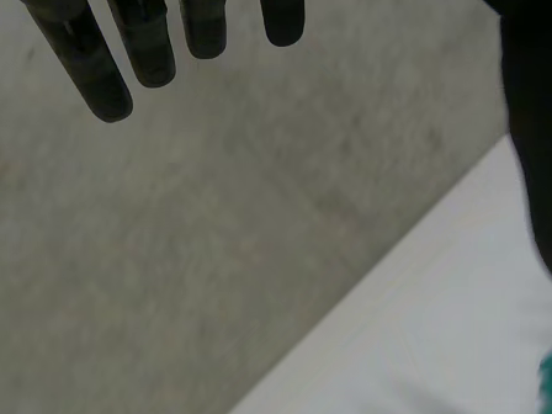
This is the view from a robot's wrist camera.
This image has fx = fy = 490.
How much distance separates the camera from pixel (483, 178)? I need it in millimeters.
About 621 millimeters from the camera.

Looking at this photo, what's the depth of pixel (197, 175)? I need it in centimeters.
Estimated at 61.3 centimeters.

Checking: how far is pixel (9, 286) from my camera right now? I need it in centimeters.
It's about 56.9 centimeters away.

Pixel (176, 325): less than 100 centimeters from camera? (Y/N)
Y.

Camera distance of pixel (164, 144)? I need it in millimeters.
Estimated at 609 millimeters.

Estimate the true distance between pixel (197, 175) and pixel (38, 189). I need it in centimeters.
Looks like 18.5 centimeters.

